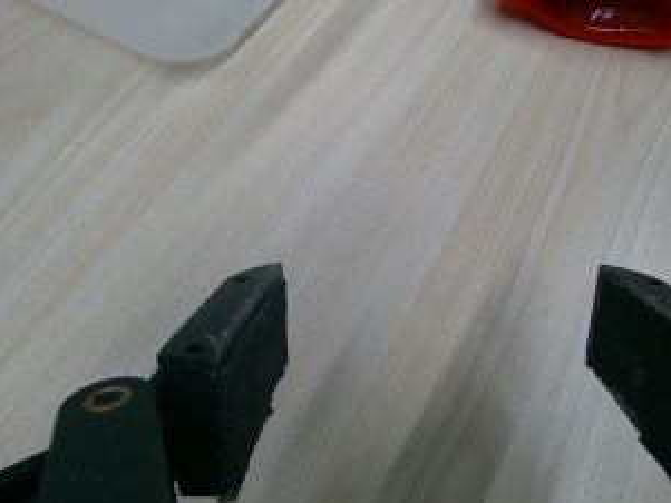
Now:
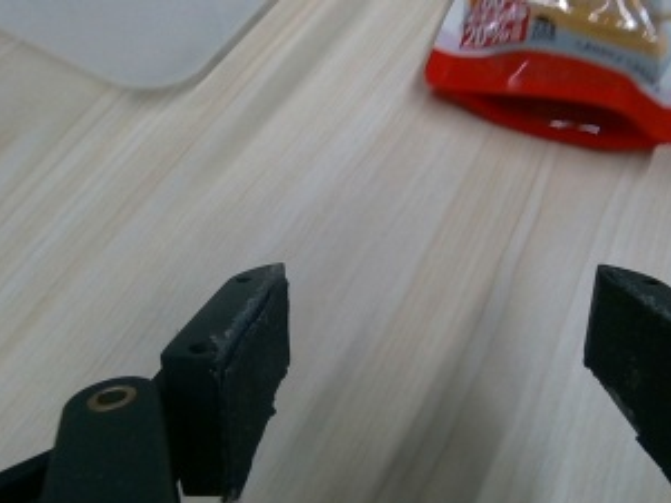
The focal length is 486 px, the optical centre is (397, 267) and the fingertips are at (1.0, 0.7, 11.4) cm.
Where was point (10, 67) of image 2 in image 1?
[46, 41]
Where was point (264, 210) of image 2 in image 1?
[294, 182]
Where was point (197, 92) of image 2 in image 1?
[229, 65]
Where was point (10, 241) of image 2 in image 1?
[49, 208]
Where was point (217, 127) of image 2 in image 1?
[249, 100]
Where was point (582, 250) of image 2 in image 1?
[610, 227]
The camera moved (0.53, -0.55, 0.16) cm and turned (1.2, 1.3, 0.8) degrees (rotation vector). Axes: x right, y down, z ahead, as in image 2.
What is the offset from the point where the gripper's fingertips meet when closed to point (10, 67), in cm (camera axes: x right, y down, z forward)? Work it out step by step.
Match in image 1: (46, 41)
Lens distortion: small
Corrected for the turn = (46, 41) rotated by (-1.2, -1.3, -0.8) degrees = (29, 55)
Disparity in x = 29 - 10 = 19 px
Pixels from centre = 29 - 397 = -368 px
Depth = (focal length * move right - pixels from centre * move ahead) / disparity = (486 * 0.53 - (-368) * 0.16) / 19 = (257.58 - (-58.88)) / 19 = 316.46 / 19 = 16.7 cm
Right of the camera ≈ -13.5 cm
Down from the camera ≈ -7.0 cm
From the fingertips = (right, down, depth) - fingertips = (-13.5, -7.0, 16.7) - (1.0, 0.7, 11.4) = (-14.5, -7.7, 5.3) cm
Between the fingers? no
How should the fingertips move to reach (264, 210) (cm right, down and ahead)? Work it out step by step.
Match in image 1: (294, 182)
Lens distortion: small
Corrected for the turn = (294, 182) rotated by (-1.2, -1.3, -0.8) degrees = (282, 194)
Disparity in x = 282 - 264 = 18 px
Pixels from centre = 282 - 397 = -115 px
Depth = (focal length * move right - pixels from centre * move ahead) / disparity = (486 * 0.53 - (-115) * 0.16) / 18 = (257.58 - (-18.4)) / 18 = 275.98 / 18 = 15.3 cm
Right of the camera = (x - centre x) * depth / focal length = (264 - 397) * 15.3 / 486 = -4.2 cm
Down from the camera = (y - centre y) * depth / focal length = (210 - 267) * 15.3 / 486 = -1.8 cm
From the fingertips = (right, down, depth) - fingertips = (-4.2, -1.8, 15.3) - (1.0, 0.7, 11.4) = (-5.2, -2.5, 3.9) cm
Between the fingers? no
